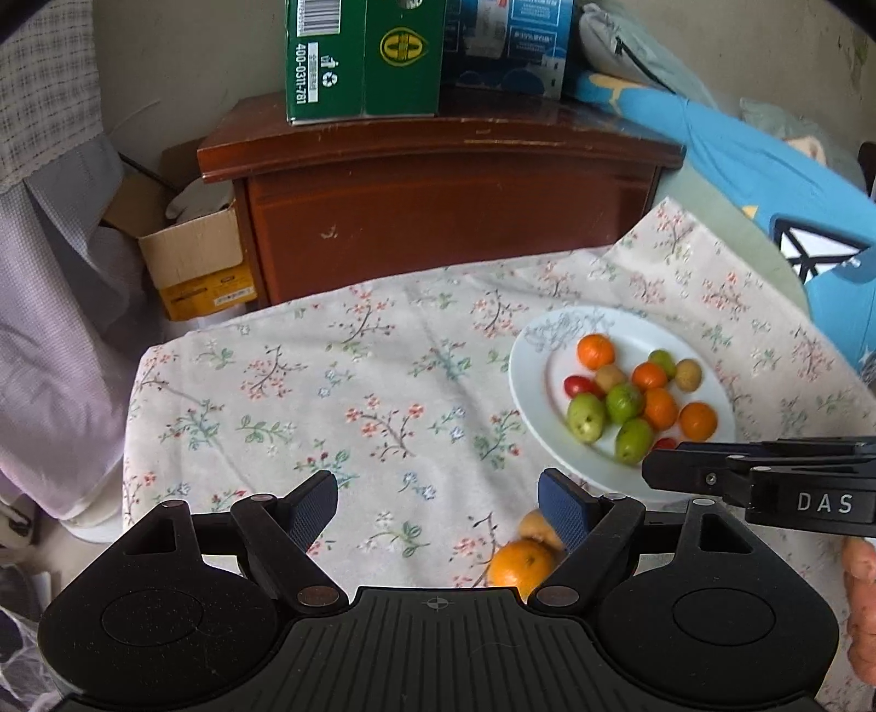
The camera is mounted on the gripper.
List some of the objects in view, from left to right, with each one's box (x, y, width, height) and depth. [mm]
1. brown cardboard box: [103, 174, 153, 147]; 402 mm
2. yellow box: [159, 264, 97, 57]; 449 mm
3. brown wooden cabinet: [198, 88, 485, 218]; 303 mm
4. green cardboard box: [286, 0, 160, 122]; 216 mm
5. orange fruit: [487, 539, 69, 62]; 193 mm
6. white plate: [509, 306, 227, 197]; 325 mm
7. brown round fruit: [518, 509, 46, 43]; 215 mm
8. red tomato: [563, 375, 41, 23]; 288 mm
9. green fruit: [566, 393, 40, 51]; 260 mm
10. orange fruit: [577, 334, 38, 37]; 307 mm
11. brown round fruit: [593, 364, 34, 30]; 290 mm
12. green fruit: [606, 383, 38, 41]; 268 mm
13. green fruit: [615, 418, 39, 48]; 250 mm
14. orange fruit: [631, 362, 37, 30]; 294 mm
15. orange fruit: [643, 388, 36, 44]; 266 mm
16. green fruit: [648, 349, 28, 32]; 310 mm
17. brown round fruit: [675, 359, 28, 34]; 300 mm
18. orange fruit: [678, 402, 40, 40]; 264 mm

